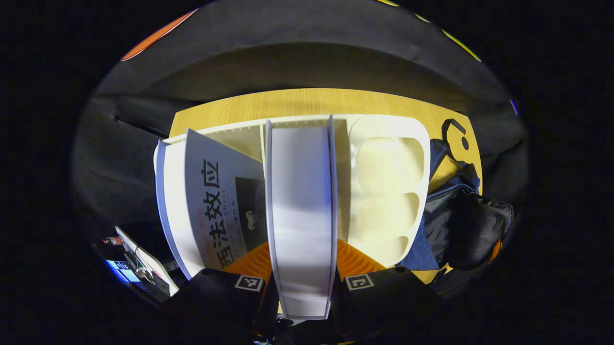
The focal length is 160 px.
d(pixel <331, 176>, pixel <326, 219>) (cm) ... 3.1
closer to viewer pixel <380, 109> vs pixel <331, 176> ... pixel <331, 176>
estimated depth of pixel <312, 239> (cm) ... 8.7
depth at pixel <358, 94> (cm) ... 32.0
